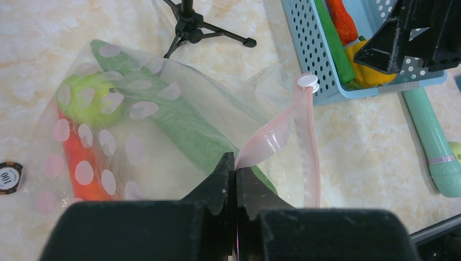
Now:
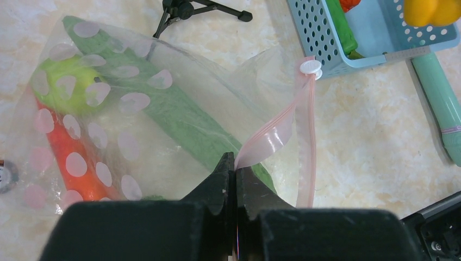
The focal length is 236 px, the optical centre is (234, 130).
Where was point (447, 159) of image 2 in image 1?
[433, 188]
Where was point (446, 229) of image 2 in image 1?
[430, 256]
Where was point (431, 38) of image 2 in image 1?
[421, 73]
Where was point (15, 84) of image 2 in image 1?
[32, 91]
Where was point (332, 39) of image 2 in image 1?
[330, 71]
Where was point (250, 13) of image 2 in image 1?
[254, 40]
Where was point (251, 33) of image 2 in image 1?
[255, 58]
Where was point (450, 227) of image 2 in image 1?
[434, 255]
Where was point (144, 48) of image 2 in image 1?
[157, 65]
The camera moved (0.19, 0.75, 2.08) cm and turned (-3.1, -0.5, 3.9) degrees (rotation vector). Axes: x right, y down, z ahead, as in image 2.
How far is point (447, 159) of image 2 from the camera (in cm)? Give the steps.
Match in image 1: (433, 188)
Lens distortion: small
Corrected for the turn = (433, 188) rotated by (3.1, 0.5, -3.9) degrees = (438, 161)
Parallax in x = 438 - 447 = -9 px, too small to triangulate
Depth by eye ≈ 40.8 cm
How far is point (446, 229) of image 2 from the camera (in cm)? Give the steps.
Match in image 1: (430, 256)
Lens distortion: small
Corrected for the turn = (430, 256) rotated by (3.1, 0.5, -3.9) degrees = (436, 228)
Parallax in x = 436 - 446 = -10 px
Pixels from centre = 436 - 234 = 202 px
Depth = (focal length * move right - pixels from centre * move ahead) / parallax = (236 * 0.19 - 202 * 2.08) / (-10) = (44.84 - 420.16) / (-10) = -375.32 / (-10) = 37.5 cm
